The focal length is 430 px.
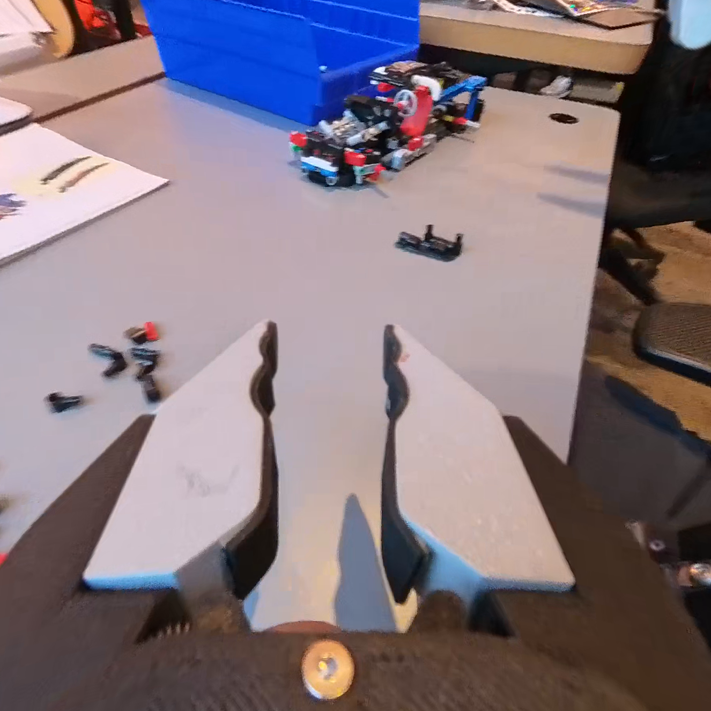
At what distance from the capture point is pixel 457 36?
61.7cm

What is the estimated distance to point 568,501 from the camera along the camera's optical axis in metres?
0.076

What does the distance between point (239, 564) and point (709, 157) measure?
1324mm

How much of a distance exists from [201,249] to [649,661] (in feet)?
1.093

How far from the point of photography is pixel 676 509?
30.7 centimetres

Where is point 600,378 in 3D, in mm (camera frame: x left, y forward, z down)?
(-222, 409, 23)

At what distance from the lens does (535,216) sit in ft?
1.289

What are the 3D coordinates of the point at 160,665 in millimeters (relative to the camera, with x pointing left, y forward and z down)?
(23, 48, 36)

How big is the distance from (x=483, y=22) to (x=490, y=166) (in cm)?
28.5

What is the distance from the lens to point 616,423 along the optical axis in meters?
0.357

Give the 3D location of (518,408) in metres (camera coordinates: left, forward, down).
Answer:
(-0.089, 0.243, 0.030)

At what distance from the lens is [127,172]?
39.6 centimetres

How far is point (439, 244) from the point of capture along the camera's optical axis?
334 millimetres

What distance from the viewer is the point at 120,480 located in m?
0.075

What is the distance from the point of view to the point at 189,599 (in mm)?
61

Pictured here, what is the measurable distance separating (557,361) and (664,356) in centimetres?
12.3
